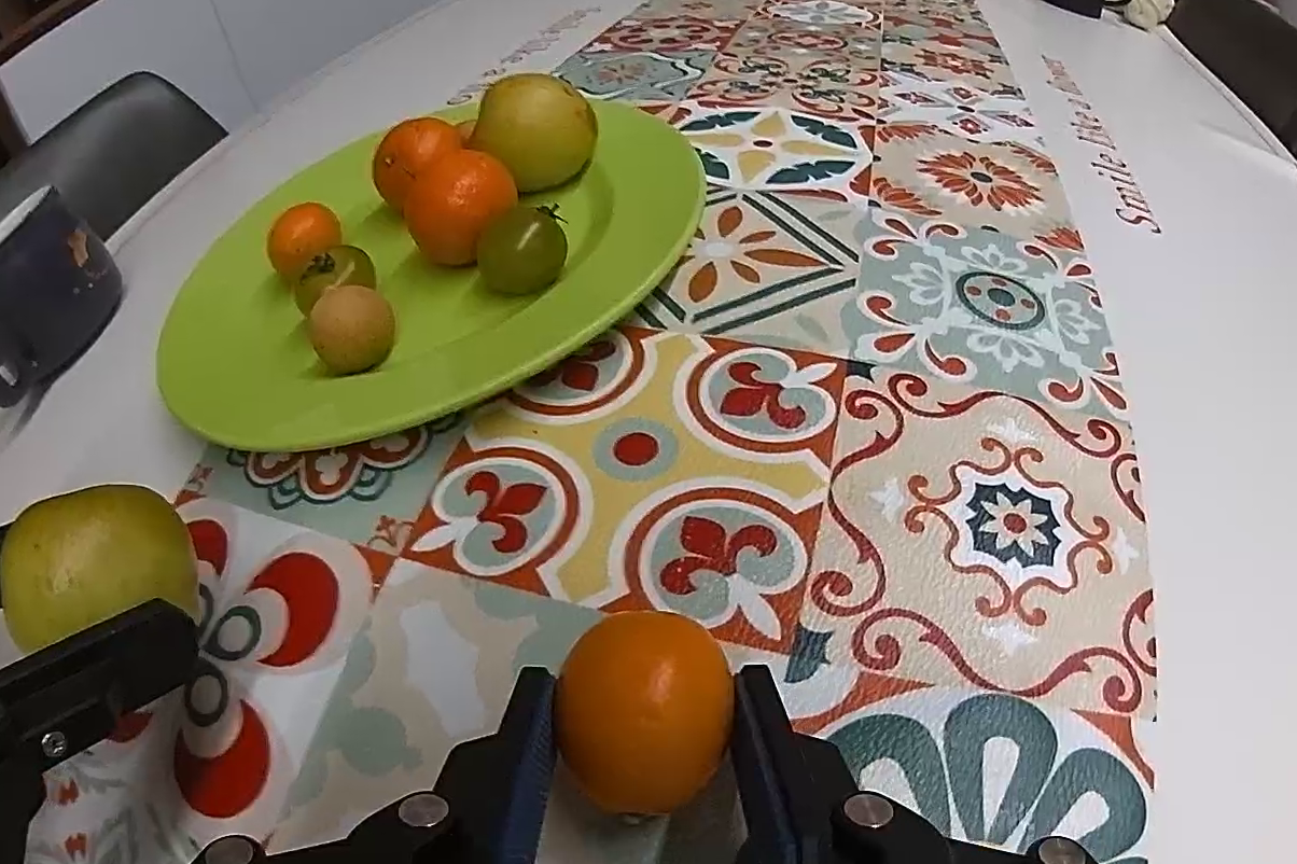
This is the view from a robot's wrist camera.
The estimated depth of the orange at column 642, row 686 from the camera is 10.5 centimetres.
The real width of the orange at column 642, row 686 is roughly 3.0 centimetres.
